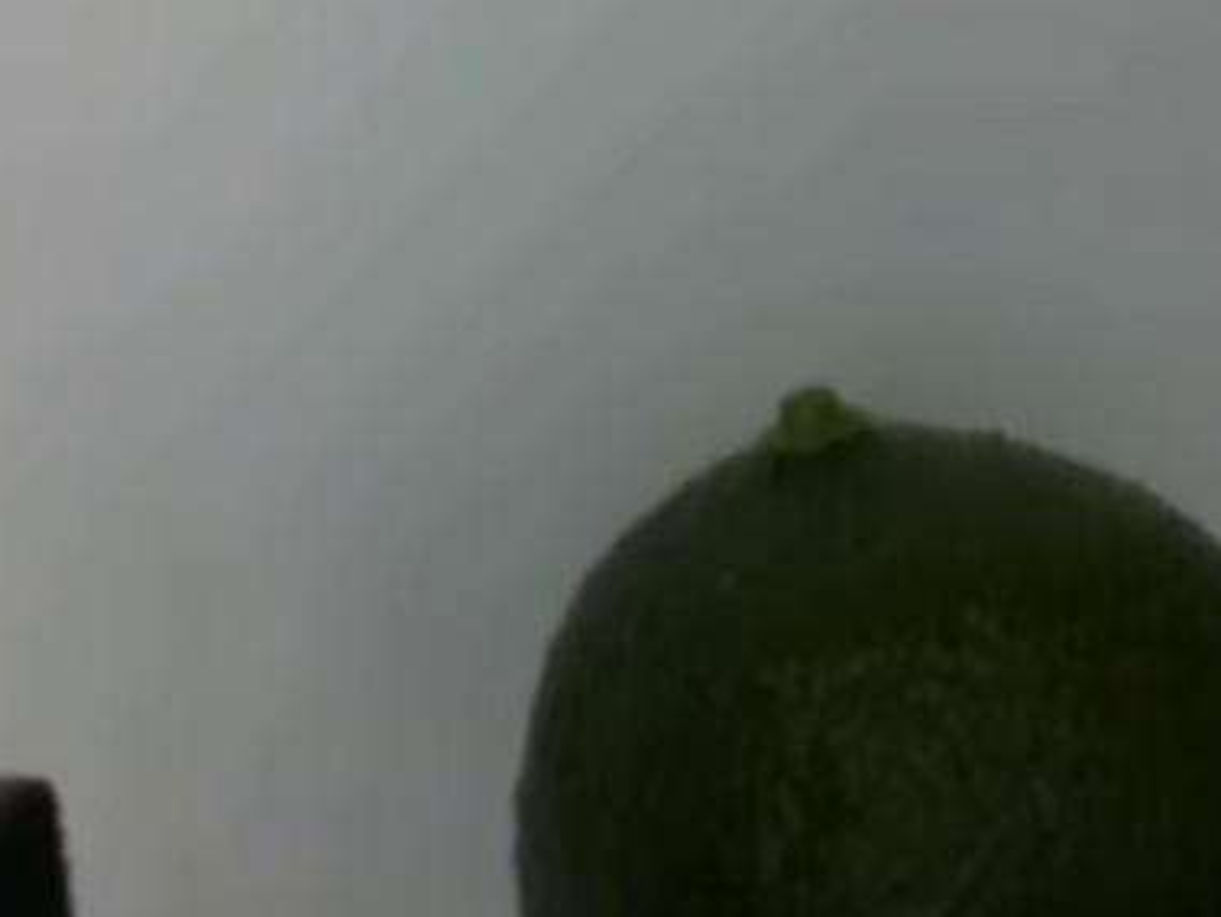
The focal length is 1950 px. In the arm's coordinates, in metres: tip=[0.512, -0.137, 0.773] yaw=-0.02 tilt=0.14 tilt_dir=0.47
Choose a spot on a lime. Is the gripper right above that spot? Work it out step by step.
Lime: pixel (953, 782)
Where the gripper would land: (767, 872)
Error right in the image: about 0.008 m
Error up in the image: about 0.014 m
Image right, in the arm's axes = (cos(yaw), sin(yaw)) = (cos(-0.02), sin(-0.02)) = (1.000, -0.020)
Image up, in the arm's axes = (-sin(yaw), cos(yaw)) = (0.020, 1.000)
Move = error right * image right + error up * image up = 0.008 * (1.000, -0.020) + 0.014 * (0.020, 1.000) = (0.008, 0.014) m
Goal = tip + move = (0.512, -0.137) + (0.008, 0.014) = (0.520, -0.123) m
Distance to move = sqrt(0.008^2 + 0.014^2) = 0.016 m
Lined up (within 0.02 m)? 0.016 < 0.02, so yes
